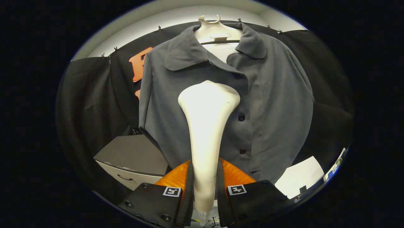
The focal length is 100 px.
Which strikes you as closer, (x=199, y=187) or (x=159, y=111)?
(x=199, y=187)

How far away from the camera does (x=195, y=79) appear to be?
0.197 m

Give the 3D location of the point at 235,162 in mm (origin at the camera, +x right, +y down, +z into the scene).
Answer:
(83, 137, 243)

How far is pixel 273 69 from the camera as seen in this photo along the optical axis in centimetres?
17.6

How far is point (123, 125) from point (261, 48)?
134.7cm

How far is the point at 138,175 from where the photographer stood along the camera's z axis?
0.853ft

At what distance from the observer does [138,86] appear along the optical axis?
817mm

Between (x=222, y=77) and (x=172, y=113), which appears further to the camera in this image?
(x=172, y=113)

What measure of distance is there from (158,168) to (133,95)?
3.159 ft

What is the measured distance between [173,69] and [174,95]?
6.7cm

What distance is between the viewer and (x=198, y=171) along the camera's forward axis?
11.4cm

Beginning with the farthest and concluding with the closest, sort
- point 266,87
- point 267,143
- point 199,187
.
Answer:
point 267,143
point 266,87
point 199,187

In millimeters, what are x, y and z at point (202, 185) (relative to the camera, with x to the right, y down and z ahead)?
(-2, 102, 109)

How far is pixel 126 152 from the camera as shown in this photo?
14.52 inches

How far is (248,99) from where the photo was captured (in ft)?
0.656

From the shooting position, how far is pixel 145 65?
0.195 m

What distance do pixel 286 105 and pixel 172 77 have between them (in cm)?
27.9
